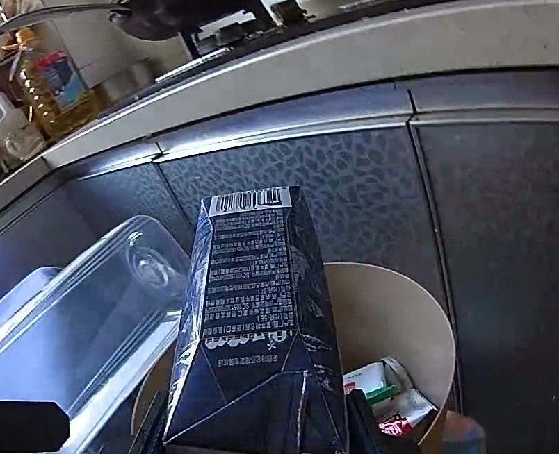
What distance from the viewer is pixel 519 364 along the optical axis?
370 mm

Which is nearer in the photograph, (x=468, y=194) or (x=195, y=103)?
(x=468, y=194)

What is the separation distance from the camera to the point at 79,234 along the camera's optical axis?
868 millimetres

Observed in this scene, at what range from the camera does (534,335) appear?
0.342m

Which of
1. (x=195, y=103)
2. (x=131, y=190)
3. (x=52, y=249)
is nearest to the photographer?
(x=195, y=103)

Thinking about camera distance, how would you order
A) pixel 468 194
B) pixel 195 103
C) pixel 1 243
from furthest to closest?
pixel 1 243 → pixel 195 103 → pixel 468 194

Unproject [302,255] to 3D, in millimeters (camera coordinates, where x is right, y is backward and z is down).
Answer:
(8, -139, 9)

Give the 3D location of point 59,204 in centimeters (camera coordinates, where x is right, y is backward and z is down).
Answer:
(-46.6, -83.4, -6.3)

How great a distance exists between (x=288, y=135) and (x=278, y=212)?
0.266 metres

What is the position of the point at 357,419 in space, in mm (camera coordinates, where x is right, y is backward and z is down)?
(19, -94, 45)

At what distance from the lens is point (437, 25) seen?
249 millimetres

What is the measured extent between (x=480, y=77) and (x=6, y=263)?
86.2cm

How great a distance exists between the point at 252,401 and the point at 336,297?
24.7 cm

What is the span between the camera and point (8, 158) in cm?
97.8

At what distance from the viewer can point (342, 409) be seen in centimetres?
9.1

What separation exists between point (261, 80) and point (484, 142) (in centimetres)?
19.7

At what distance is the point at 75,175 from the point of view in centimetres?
78.9

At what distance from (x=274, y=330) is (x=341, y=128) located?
0.288 m

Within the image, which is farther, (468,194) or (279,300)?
(468,194)

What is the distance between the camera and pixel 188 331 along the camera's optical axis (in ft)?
0.383

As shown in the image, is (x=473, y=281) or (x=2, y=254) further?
(x=2, y=254)

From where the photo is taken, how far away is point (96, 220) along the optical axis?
84.8 centimetres

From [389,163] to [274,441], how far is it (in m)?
0.304
